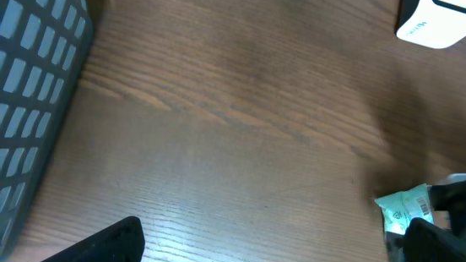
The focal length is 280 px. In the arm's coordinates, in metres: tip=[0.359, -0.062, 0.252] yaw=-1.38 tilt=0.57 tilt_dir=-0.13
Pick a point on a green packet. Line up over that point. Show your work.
Green packet: at (403, 205)
Spot straight below the gripper: (230, 178)
Error right in the picture ≈ 0.220 m
Error up in the picture ≈ -0.034 m
Picture right, in the arm's axes = (cos(yaw), sin(yaw)) = (cos(-1.38), sin(-1.38)) = (0.190, -0.982)
Picture up, in the arm's axes = (-sin(yaw), cos(yaw)) = (0.982, 0.190)
Move = error right × picture right + error up × picture up = 0.220 × (0.190, -0.982) + (-0.034) × (0.982, 0.190) = (0.008, -0.223) m
Target = tip + move = (0.359, -0.062) + (0.008, -0.223) = (0.367, -0.285) m
Distance to move = √(0.008² + (-0.223)²) = 0.223 m
Lined up before moving (within 0.02 m)? 0.223 ≥ 0.02, so no
